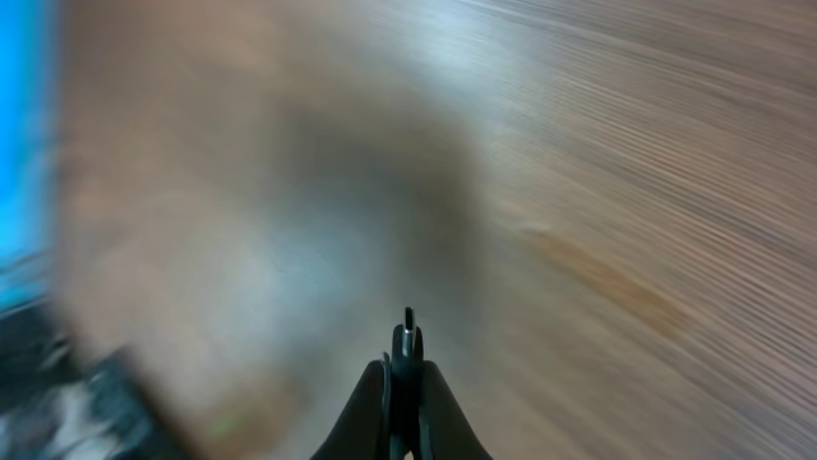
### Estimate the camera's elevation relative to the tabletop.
The lens's height over the tabletop is 23.3 cm.

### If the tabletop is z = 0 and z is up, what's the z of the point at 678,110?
The point at 678,110 is 0.0 cm above the tabletop.

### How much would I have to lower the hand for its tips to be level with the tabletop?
To bring its tips level with the tabletop, the hand must descend 15.3 cm.

